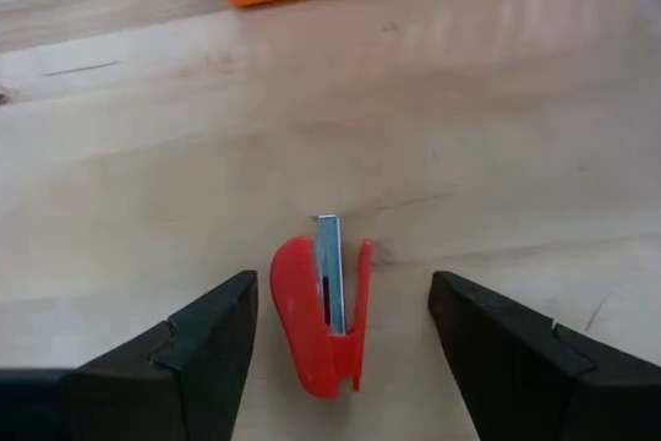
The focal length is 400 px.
I need to line up with the small red stapler at (324, 312). How far sideways? Answer: Left by 0.6 cm.
What's the distance to the small red stapler at (324, 312) from the camera position? Answer: 10.0 cm.
